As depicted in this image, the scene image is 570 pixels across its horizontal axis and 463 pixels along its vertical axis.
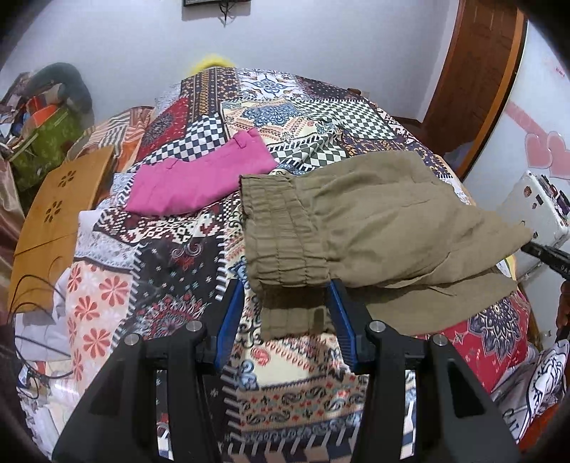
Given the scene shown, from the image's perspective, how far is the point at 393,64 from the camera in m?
1.32

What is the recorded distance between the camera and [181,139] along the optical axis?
401mm

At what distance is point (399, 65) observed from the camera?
1.33 meters

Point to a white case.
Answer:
(534, 210)

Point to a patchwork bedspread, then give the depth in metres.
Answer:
(200, 256), 0.243 metres

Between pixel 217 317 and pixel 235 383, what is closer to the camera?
pixel 217 317

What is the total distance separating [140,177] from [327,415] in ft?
1.35

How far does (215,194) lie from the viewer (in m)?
0.30

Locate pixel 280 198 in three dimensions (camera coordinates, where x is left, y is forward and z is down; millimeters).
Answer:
(4, 174, -25)

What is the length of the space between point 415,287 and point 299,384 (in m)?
0.11

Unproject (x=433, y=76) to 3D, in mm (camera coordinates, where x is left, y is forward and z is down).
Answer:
(-1513, 1430, -1572)

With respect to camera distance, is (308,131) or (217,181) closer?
(217,181)

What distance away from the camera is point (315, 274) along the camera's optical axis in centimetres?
12.5

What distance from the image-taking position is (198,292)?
20.8 centimetres

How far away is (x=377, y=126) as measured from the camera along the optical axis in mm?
501

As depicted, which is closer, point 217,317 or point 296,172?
point 217,317

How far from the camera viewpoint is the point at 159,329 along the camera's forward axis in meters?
0.18

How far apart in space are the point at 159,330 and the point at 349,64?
1.87m

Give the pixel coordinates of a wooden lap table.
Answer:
[61, 214]
